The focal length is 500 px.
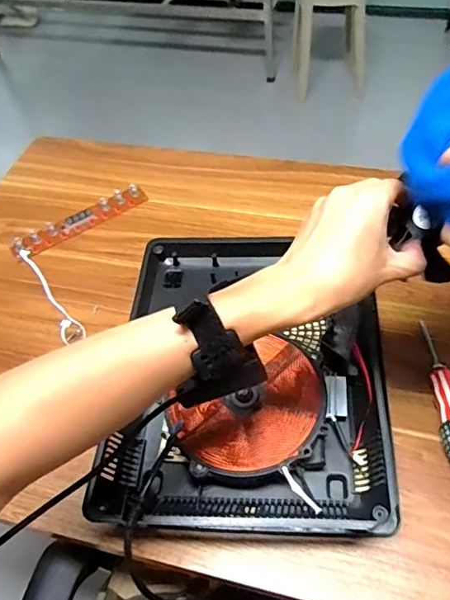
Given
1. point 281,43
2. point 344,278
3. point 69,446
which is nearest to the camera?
point 69,446

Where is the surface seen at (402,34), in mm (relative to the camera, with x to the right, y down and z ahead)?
(821, -1228, 2264)

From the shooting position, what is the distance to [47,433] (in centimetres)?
30.0

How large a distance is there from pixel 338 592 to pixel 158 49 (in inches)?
107.85

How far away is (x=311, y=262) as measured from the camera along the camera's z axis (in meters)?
0.359

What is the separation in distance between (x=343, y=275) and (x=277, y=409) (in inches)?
7.33

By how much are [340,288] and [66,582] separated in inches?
17.72

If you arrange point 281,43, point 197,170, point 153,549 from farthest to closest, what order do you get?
point 281,43, point 197,170, point 153,549

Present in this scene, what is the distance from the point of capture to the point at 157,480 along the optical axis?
1.624 feet

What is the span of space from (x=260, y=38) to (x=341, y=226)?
231.5 cm

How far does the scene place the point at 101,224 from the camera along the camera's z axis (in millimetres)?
753

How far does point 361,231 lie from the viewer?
353 mm

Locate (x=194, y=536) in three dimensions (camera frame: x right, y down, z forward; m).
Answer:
(-0.028, 0.223, 0.473)

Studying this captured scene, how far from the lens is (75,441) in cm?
31.4

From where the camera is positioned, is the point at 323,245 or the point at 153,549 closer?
the point at 323,245

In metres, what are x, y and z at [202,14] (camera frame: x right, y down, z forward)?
(-0.099, -1.315, 2.320)

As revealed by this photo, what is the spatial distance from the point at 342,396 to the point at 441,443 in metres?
0.110

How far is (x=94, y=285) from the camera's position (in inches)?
27.17

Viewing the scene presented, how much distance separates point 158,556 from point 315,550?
146mm

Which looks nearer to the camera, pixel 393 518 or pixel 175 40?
pixel 393 518

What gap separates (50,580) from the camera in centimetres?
55.0

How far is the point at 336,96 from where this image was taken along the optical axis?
2.385 metres

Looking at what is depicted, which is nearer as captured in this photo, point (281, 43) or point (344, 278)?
point (344, 278)
